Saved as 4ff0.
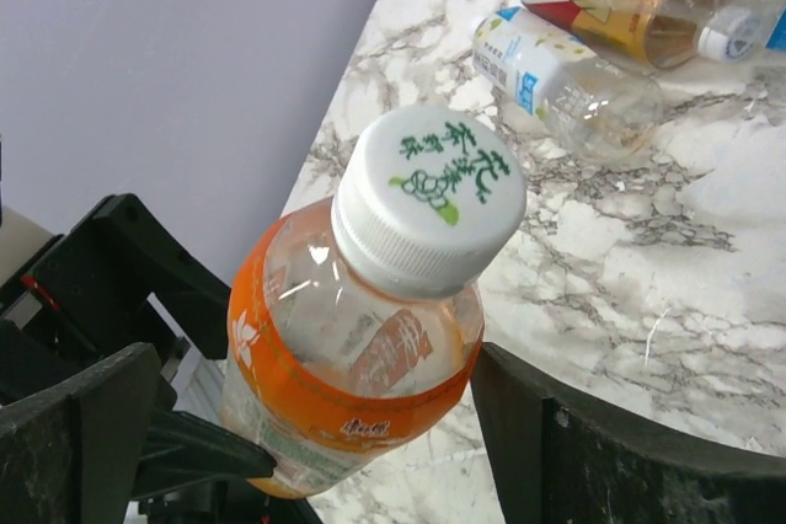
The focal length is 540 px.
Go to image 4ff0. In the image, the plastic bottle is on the right.
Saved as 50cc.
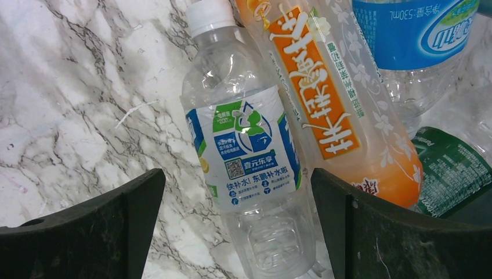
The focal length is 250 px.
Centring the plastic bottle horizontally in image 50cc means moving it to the left.
